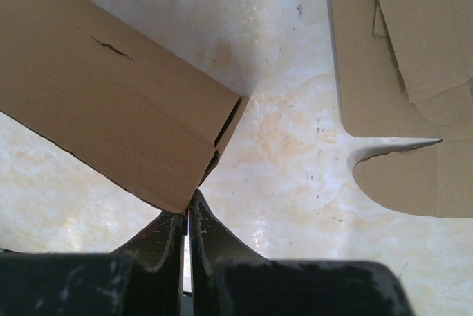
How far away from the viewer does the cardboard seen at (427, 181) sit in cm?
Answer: About 20.5 cm
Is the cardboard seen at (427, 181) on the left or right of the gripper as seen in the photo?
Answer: Right
